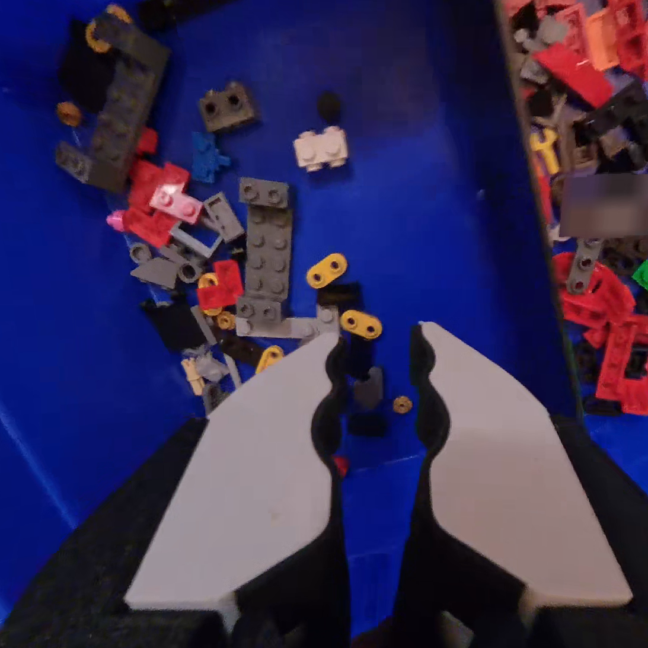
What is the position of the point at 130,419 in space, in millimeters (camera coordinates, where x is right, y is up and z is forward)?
(-64, -34, 171)

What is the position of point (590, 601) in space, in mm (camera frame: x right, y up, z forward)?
(35, -36, 55)

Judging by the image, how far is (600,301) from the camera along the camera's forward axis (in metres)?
0.161

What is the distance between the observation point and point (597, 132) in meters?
0.148

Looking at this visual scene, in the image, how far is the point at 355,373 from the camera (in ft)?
0.624

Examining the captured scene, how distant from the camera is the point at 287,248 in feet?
0.597

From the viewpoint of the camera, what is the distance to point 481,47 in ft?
0.372

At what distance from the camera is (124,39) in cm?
15.9

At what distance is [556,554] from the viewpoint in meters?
0.061

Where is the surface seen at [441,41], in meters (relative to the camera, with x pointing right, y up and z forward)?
(0.040, 0.089, 0.159)

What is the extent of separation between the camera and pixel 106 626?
61 millimetres

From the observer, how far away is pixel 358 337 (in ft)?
0.614
